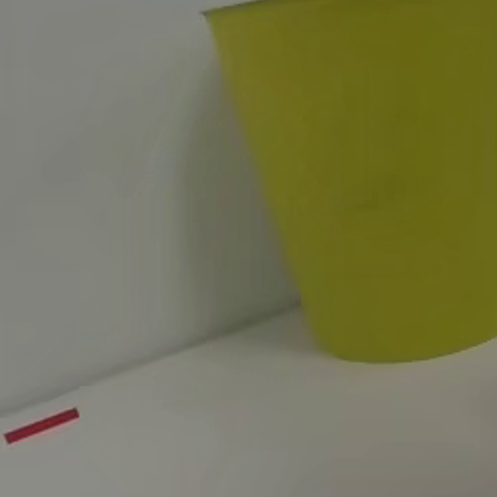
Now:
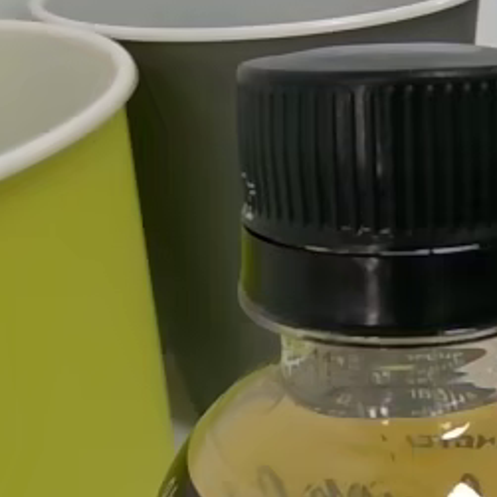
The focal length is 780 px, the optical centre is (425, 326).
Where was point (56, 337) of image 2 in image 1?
[486, 64]
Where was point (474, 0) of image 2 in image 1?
out of view
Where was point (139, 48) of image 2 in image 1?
out of view
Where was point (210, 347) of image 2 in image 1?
out of view
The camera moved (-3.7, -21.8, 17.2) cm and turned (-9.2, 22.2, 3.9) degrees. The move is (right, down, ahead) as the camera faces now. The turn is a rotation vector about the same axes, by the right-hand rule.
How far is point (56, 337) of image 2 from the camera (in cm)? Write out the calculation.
In image 1: (486, 64)
Lens distortion: small
With the camera's turn undone = (486, 64) rotated by (9.2, -22.2, -3.9) degrees = (142, -98)
Shift in y = -98 - 337 = -435 px
Pixels from centre = -98 - 326 = -424 px
Depth = (focal length × move down - pixels from centre × move ahead) / shift = (780 × (-21.8) - (-424) × 17.2) / (-435) = (-17004 - (-7292.8)) / (-435) = -9711.2 / (-435) = 22.3 cm
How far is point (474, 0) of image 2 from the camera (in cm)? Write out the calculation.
In image 1: out of view, so can't triangulate
Estimated depth ≈ 32.9 cm
